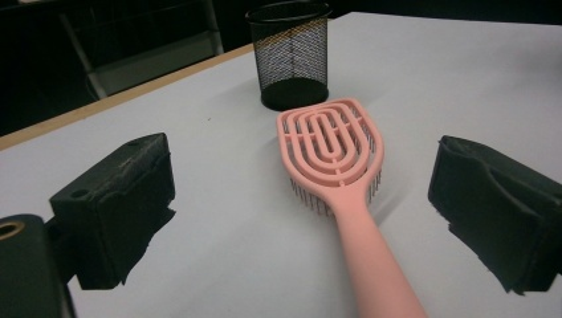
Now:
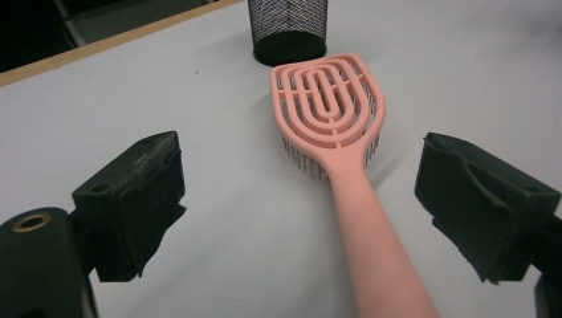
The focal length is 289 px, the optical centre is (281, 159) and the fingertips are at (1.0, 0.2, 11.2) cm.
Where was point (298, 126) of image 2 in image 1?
[304, 167]
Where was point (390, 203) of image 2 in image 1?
[394, 237]
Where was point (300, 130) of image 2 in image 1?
[305, 170]
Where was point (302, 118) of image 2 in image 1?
[307, 159]
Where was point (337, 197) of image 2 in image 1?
[342, 232]
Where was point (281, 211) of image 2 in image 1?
[290, 248]
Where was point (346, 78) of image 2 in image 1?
[347, 121]
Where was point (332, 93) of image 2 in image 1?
[334, 135]
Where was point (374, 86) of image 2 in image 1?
[373, 128]
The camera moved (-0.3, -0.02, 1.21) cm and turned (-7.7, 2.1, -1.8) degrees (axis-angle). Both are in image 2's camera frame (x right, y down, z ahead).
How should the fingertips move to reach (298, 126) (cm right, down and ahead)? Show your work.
Match in image 1: (304, 167)
Lens distortion: small
With the camera's turn undone = (304, 167) rotated by (7.7, -2.1, 1.8) degrees = (294, 129)
Disparity in x = 294 - 298 = -4 px, too small to triangulate
Depth ≈ 18.5 cm
Right of the camera = (x - centre x) · depth / focal length = (298 - 281) · 18.5 / 289 = 1.1 cm
Down from the camera = (y - centre y) · depth / focal length = (126 - 159) · 18.5 / 289 = -2.1 cm
From the fingertips = (right, down, depth) - fingertips = (1.1, -2.1, 18.5) - (1.0, 0.2, 11.2) = (0.1, -2.3, 7.3) cm
Between the fingers? no
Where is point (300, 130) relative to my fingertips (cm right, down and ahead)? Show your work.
Match in image 1: (305, 170)
Lens distortion: small
With the camera's turn undone = (305, 170) rotated by (7.7, -2.1, 1.8) degrees = (295, 132)
Disparity in x = 295 - 300 = -5 px, too small to triangulate
Depth ≈ 18.4 cm
Right of the camera = (x - centre x) · depth / focal length = (300 - 281) · 18.4 / 289 = 1.2 cm
Down from the camera = (y - centre y) · depth / focal length = (130 - 159) · 18.4 / 289 = -1.8 cm
From the fingertips = (right, down, depth) - fingertips = (1.2, -1.8, 18.4) - (1.0, 0.2, 11.2) = (0.2, -2.0, 7.2) cm
Between the fingers? no
